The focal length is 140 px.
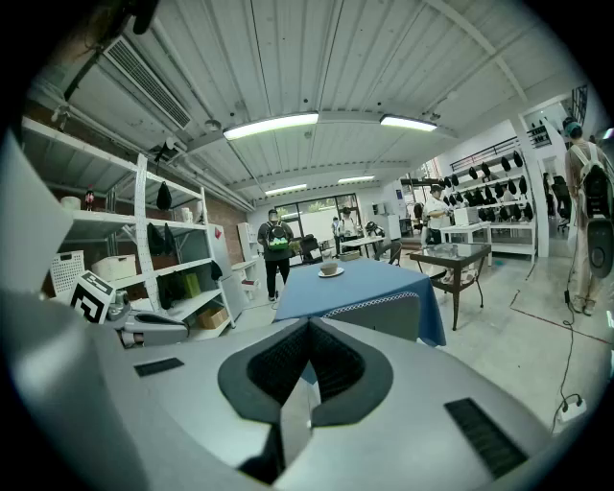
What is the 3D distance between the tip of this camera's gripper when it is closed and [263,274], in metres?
4.115

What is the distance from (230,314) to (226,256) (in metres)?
0.921

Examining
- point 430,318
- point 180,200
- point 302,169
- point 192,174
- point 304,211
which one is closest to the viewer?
point 430,318

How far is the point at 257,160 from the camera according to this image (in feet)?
9.223

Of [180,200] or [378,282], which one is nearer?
[378,282]

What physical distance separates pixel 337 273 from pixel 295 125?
75.41 inches

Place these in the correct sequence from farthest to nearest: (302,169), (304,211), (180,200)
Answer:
(304,211) > (302,169) > (180,200)

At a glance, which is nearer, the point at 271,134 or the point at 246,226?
the point at 271,134

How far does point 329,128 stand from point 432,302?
2.931 metres

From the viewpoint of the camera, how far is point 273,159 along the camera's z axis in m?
2.928

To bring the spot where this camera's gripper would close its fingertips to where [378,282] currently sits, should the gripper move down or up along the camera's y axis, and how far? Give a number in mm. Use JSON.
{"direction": "down", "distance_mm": 104}

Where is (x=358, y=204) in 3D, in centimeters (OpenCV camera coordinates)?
(193.4, -164.2, 543.4)

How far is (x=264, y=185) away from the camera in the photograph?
411.3cm

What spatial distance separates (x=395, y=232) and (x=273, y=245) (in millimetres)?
4976

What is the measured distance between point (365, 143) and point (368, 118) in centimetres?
108.0

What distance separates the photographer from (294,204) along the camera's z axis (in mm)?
5331

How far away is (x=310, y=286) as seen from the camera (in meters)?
0.730

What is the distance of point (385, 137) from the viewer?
99.90 inches

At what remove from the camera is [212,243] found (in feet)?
6.012

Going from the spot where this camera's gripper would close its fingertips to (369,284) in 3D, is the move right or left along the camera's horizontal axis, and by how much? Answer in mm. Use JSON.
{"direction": "right", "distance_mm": 268}

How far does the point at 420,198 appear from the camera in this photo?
18.732ft

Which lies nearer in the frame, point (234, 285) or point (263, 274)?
point (234, 285)

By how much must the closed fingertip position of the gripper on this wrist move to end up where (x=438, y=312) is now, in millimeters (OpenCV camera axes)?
(512, 203, 318)

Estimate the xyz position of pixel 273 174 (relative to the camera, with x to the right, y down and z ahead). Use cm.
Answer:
(-94.5, -194.3, 360.1)

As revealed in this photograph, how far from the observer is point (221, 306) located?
5.786 feet

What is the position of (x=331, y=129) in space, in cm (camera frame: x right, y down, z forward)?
(40.8, -213.5, 222.6)

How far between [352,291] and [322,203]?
17.153 feet
